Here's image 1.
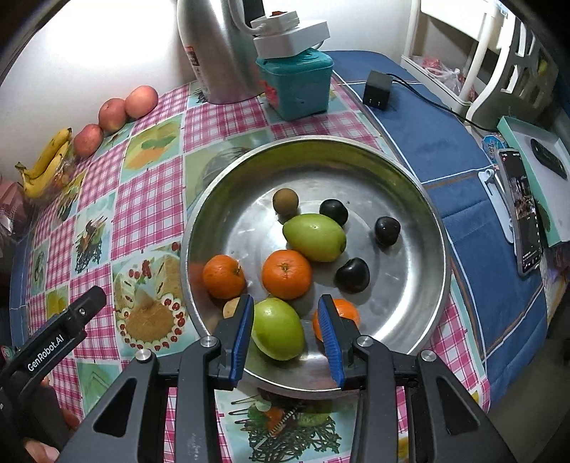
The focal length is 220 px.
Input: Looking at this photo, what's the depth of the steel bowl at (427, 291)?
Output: roughly 0.154 m
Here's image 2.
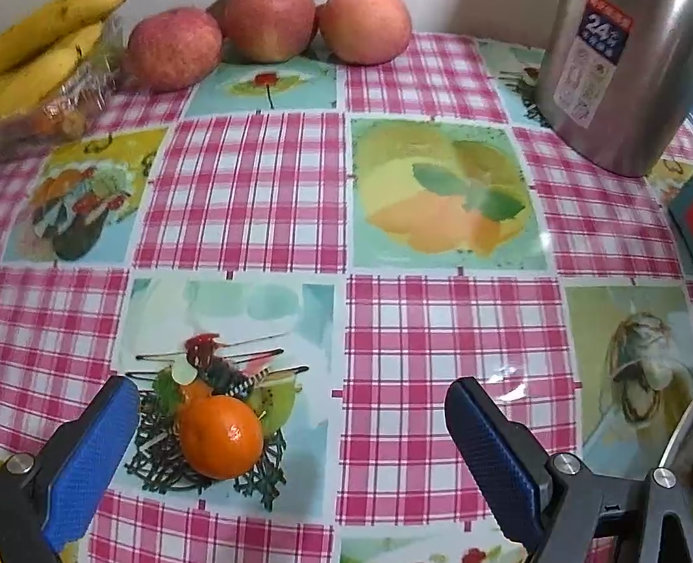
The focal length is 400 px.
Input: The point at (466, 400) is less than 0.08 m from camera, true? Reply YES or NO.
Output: NO
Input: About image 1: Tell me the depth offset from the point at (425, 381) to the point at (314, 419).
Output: roughly 0.089 m
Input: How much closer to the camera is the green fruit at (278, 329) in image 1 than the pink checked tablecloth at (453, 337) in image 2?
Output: 0.048 m
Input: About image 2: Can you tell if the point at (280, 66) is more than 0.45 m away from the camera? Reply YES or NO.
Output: NO
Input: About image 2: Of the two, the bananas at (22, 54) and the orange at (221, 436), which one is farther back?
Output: the bananas
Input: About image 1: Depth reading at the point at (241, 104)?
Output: roughly 0.285 m
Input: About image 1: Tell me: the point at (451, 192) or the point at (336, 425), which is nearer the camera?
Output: the point at (336, 425)
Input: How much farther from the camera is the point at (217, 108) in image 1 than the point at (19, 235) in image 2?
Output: 0.075 m
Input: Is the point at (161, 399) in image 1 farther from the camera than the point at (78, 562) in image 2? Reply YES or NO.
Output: NO
